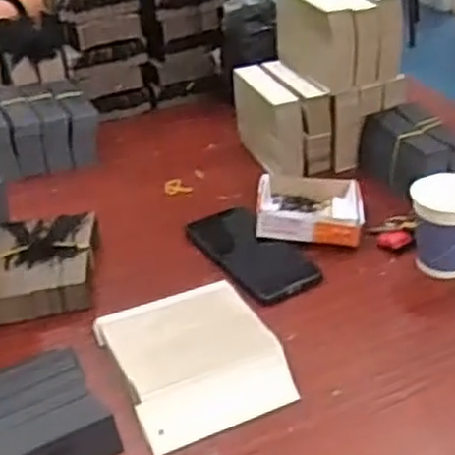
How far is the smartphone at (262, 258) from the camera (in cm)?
79.8
